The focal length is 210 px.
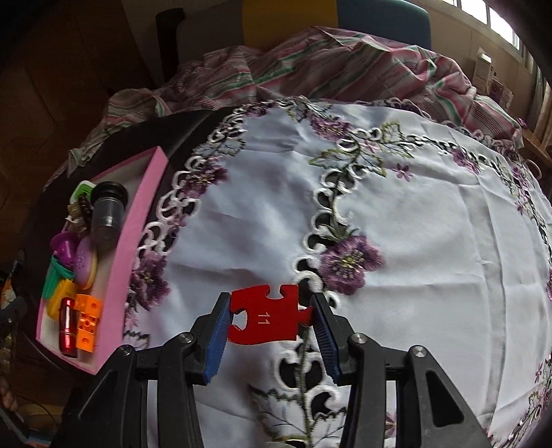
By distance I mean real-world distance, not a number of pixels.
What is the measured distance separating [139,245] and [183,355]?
0.604 feet

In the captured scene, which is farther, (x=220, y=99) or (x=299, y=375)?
(x=220, y=99)

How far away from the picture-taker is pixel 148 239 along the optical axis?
210mm

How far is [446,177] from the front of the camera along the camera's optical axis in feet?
0.673

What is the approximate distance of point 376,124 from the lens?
0.881 ft

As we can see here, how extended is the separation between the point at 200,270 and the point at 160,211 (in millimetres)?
106

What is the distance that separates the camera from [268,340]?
108 millimetres

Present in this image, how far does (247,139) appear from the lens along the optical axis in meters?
0.283

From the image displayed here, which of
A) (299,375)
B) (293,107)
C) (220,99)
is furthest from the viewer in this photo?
(220,99)

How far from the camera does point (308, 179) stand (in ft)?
0.744

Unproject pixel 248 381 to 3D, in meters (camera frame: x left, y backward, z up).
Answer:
(0.017, -0.131, -0.104)

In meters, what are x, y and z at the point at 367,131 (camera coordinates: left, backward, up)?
(-0.144, -0.263, 0.162)

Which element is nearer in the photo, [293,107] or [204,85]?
[293,107]

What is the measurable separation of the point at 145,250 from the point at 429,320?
286 millimetres

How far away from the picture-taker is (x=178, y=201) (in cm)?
23.5

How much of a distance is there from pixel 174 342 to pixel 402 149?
1.068 ft

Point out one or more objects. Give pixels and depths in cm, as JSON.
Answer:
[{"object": "pink tray", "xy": [134, 248], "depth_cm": 19.9}]

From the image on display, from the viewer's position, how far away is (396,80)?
29.5 centimetres
